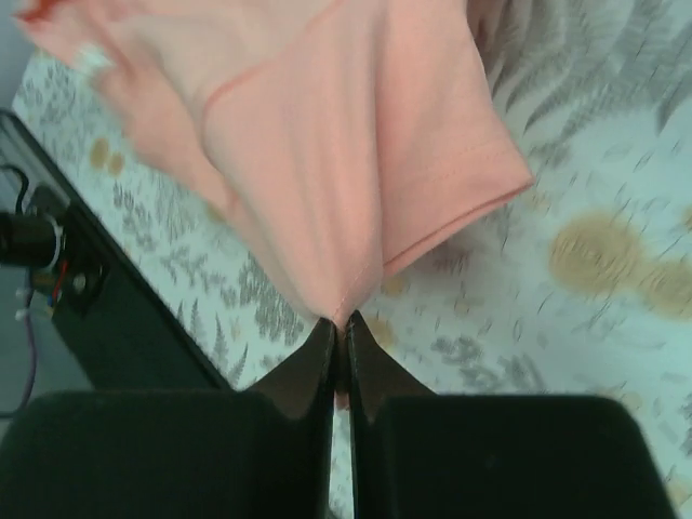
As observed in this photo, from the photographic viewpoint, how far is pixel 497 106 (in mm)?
262

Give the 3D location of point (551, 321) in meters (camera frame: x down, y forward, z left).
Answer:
(0.032, 0.236, -0.115)

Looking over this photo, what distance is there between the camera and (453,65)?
0.166 m

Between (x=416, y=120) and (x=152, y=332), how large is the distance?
342 millimetres

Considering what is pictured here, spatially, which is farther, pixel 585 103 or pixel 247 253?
pixel 247 253

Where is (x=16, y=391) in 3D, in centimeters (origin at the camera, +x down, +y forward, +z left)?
(15.9, 52.3, 41.0)

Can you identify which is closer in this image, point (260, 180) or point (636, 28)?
point (260, 180)

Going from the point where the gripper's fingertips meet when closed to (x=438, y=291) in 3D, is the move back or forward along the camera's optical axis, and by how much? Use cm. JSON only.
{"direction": "forward", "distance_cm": 12.0}

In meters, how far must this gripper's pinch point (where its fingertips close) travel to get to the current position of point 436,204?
0.057

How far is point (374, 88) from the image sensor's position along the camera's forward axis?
6.41 inches

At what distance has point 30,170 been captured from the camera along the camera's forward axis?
1.852ft

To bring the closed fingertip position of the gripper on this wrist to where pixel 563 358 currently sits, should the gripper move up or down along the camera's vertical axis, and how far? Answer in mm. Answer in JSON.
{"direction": "down", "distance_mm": 32}

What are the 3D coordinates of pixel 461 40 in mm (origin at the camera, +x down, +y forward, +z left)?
(-88, 166, -45)

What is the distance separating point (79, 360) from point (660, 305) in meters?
0.524

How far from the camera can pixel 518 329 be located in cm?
24.4

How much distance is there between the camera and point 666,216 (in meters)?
0.214

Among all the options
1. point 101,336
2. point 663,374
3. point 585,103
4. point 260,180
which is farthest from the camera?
point 101,336

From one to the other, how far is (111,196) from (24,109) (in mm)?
273

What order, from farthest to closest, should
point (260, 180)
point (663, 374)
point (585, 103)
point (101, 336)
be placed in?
point (101, 336) > point (585, 103) > point (663, 374) > point (260, 180)

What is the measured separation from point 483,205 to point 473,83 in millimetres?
48

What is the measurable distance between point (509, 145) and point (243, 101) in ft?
0.356

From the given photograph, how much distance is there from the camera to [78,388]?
45.7 cm

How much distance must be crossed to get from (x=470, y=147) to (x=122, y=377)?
0.407 m

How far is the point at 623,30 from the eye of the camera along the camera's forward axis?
0.758ft

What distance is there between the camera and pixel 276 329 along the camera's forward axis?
33.1 cm

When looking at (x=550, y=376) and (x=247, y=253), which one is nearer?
(x=550, y=376)

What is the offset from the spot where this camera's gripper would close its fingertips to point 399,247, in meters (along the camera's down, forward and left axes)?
(-0.026, 0.014, -0.022)
